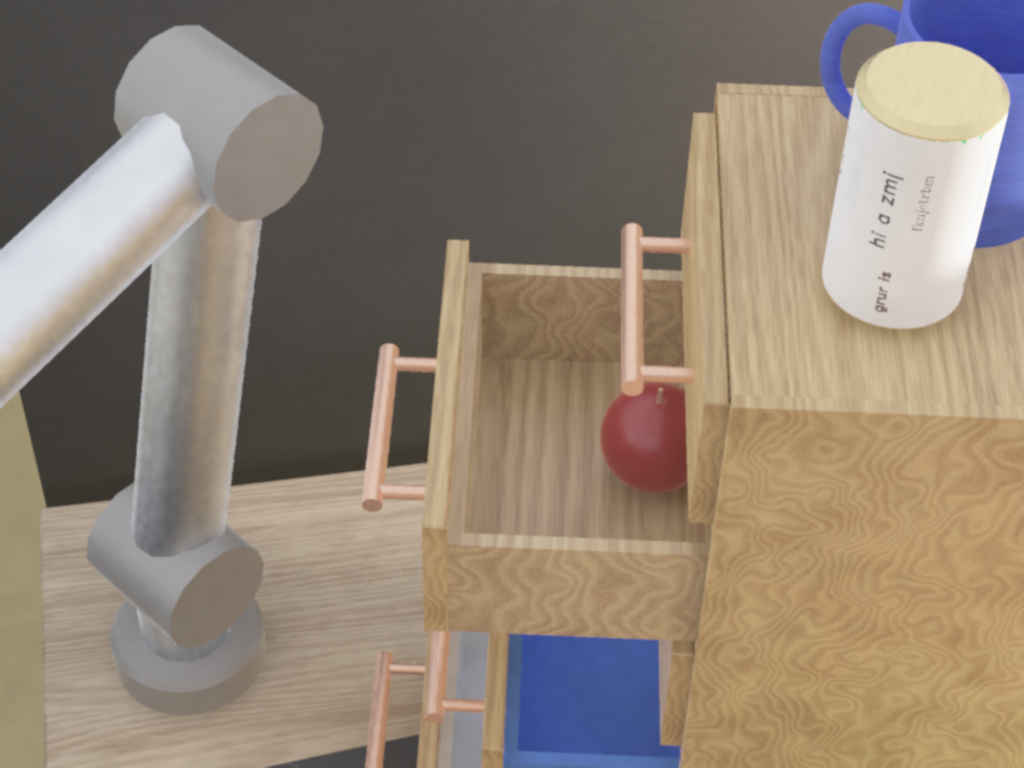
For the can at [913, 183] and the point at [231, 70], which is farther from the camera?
The point at [231, 70].
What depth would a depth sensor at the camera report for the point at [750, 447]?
92.4 centimetres.
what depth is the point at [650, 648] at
128.9 centimetres.
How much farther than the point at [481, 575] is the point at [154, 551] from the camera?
26.7 centimetres.
